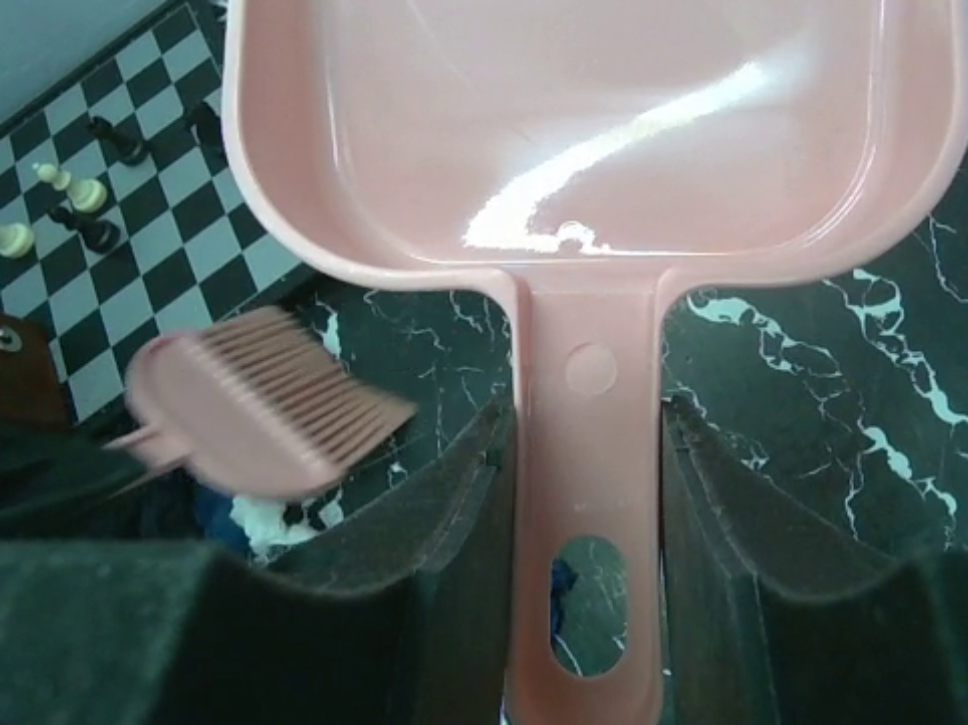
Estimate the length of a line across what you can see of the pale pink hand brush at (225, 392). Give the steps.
Physical span ~ 13.2 cm
Edges: (130, 369), (389, 434)
Span in pixels = sqrt((389 - 130)**2 + (434 - 369)**2) = 267 px
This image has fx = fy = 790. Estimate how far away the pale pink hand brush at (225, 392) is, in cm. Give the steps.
Distance = focal length * physical span / span in pixels = 790 * 13.2 / 267 = 39.1 cm
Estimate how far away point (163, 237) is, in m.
0.526
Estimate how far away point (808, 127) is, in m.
0.166
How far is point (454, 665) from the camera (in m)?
0.070
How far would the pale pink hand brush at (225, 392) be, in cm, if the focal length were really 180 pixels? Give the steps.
Distance = focal length * physical span / span in pixels = 180 * 13.2 / 267 = 8.9 cm
